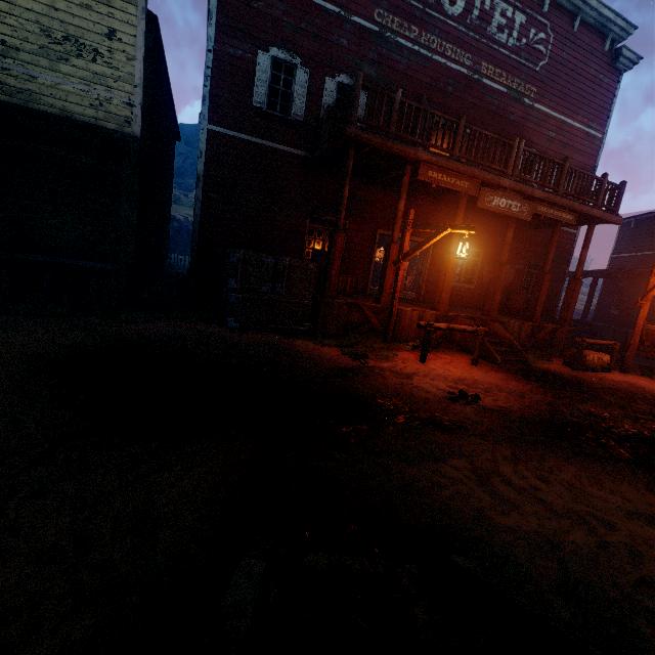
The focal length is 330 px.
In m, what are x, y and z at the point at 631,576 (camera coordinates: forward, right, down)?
(2.21, 2.06, 1.68)

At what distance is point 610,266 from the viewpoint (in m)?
19.9

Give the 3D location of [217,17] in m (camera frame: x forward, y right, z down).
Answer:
(8.53, -2.87, -8.06)

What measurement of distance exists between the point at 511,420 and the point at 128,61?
11358 millimetres

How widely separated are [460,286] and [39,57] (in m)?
13.9

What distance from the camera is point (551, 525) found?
2.63m

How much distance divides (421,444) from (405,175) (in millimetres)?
7137

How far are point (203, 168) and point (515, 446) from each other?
9.72 m

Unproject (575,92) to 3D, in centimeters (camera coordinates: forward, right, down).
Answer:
(1312, 994, -941)

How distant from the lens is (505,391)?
611 centimetres

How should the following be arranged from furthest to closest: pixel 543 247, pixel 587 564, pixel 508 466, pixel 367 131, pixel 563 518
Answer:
pixel 543 247 > pixel 367 131 > pixel 508 466 > pixel 563 518 > pixel 587 564

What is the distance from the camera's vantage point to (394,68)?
34.1 ft

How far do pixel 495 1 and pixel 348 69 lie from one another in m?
6.11

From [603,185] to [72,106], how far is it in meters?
15.1

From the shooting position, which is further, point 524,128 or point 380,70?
point 524,128

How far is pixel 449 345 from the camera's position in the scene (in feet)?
32.3

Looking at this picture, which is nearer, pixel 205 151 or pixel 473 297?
pixel 205 151

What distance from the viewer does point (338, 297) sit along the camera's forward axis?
8961 millimetres

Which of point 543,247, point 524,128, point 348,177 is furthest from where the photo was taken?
point 543,247

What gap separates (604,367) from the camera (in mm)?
9422

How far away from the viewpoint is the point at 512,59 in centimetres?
1182

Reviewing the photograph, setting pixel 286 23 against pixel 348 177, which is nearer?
pixel 348 177

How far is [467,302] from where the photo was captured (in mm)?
13516
